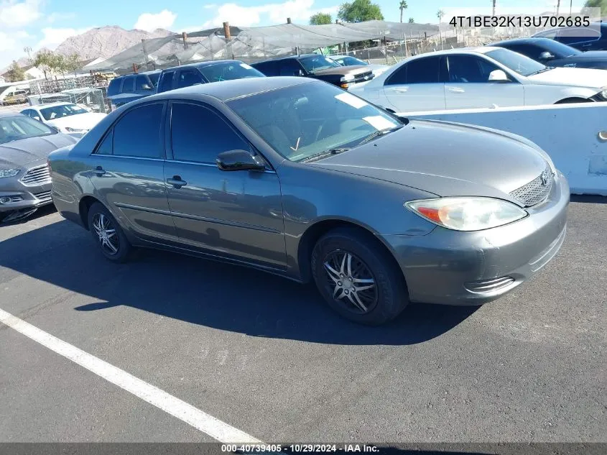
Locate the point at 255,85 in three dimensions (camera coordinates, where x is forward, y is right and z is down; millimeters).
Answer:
(4871, -425, -1257)

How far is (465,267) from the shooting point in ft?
10.7

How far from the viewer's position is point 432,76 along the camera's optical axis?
30.8ft

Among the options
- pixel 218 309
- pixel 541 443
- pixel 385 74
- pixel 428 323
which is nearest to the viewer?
pixel 541 443

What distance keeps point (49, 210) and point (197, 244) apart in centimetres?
522

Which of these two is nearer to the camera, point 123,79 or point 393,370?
point 393,370

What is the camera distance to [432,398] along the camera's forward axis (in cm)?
303

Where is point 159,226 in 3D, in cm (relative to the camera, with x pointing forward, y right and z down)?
(500, -131, -1)

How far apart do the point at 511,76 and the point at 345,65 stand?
1183cm

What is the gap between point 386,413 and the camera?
2.97m

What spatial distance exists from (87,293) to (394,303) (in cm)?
311

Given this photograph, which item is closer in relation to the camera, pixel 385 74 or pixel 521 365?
pixel 521 365

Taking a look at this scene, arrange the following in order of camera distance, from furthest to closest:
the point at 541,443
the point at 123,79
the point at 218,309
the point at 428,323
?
the point at 123,79 > the point at 218,309 > the point at 428,323 > the point at 541,443

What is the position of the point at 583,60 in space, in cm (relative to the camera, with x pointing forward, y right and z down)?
(1065, 541, -323)

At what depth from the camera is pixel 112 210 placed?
546 centimetres

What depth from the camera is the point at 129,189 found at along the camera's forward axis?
202 inches

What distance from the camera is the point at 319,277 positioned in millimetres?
3943

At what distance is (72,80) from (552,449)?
1636 inches

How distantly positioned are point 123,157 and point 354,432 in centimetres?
352

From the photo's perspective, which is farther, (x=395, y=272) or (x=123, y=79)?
(x=123, y=79)

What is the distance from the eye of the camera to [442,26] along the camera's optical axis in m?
50.3

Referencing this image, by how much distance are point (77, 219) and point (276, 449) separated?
4.21 meters

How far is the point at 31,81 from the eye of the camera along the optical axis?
4844 centimetres
